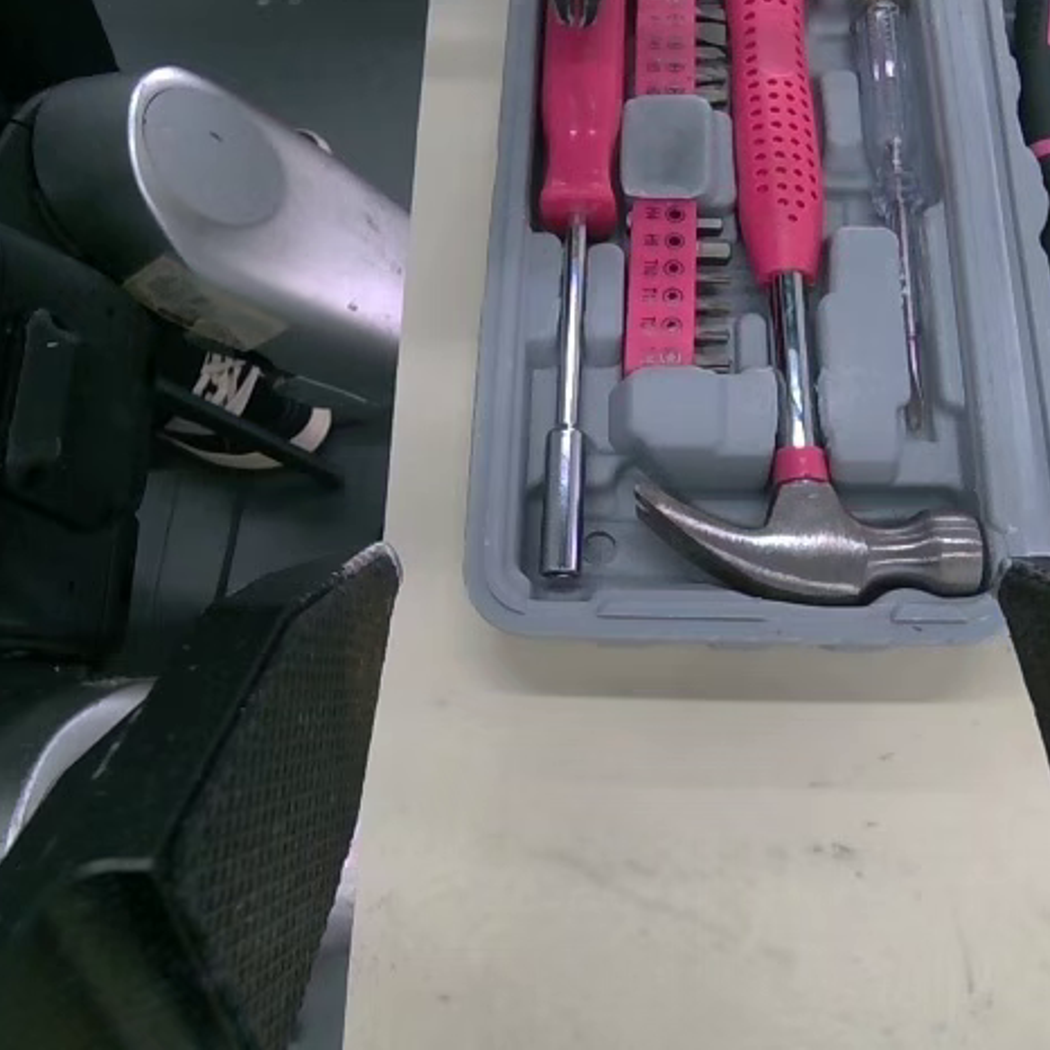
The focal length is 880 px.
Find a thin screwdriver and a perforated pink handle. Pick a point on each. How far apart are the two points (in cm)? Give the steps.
Thin screwdriver: pixel (891, 93), depth ≈ 22.8 cm
Perforated pink handle: pixel (776, 136), depth ≈ 21.7 cm
Gap across the image ≈ 3.6 cm
Depth gap = 22.8 - 21.7 = 1.1 cm
Distance = sqrt(gap across the image^2 + depth gap^2) = sqrt(3.6^2 + 1.1^2) = 3.8 cm
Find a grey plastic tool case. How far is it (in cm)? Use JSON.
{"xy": [1026, 451], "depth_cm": 19.2}
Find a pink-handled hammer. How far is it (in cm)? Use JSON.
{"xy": [810, 555], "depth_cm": 18.7}
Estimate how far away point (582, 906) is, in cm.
17.9
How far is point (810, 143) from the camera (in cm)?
22.0
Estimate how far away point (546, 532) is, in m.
0.191
